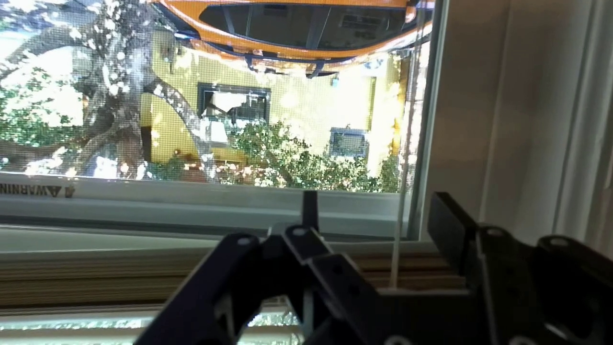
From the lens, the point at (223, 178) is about 24.0 centimeters away.
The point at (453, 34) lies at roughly 19.4 centimeters from the camera.
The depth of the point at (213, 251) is 11.2 centimeters.
